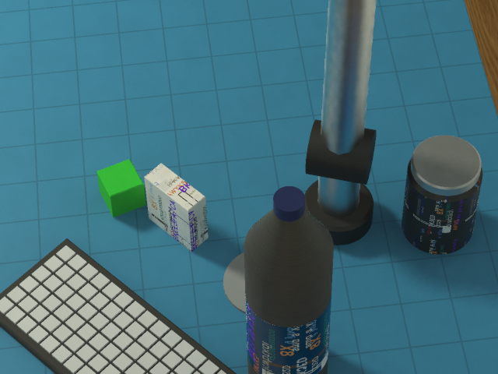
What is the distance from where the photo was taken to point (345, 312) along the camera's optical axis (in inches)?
66.87

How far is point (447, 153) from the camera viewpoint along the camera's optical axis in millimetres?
1672

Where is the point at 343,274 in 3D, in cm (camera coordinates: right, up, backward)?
(10.9, -10.1, -172.9)

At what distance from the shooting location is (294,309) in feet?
4.858

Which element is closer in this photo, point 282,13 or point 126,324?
point 126,324

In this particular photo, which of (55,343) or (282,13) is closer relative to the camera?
(55,343)

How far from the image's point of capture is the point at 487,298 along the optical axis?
1706 mm

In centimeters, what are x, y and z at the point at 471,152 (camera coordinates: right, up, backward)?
(24.7, 3.9, -167.2)

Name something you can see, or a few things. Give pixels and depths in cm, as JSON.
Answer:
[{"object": "bottle", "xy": [288, 289], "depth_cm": 145.1}, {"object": "jar", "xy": [441, 194], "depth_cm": 165.2}]

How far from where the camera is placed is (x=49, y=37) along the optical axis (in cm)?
196.1

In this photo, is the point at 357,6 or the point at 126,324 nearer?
the point at 357,6

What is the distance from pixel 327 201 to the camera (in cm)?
171.7

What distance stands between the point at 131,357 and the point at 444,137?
42.6 centimetres

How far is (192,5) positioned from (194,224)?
1.295ft

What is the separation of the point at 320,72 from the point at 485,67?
3.061ft

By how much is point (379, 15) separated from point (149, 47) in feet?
1.002

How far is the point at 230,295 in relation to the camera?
170.9 cm

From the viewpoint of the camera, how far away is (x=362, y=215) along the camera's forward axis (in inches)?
68.36
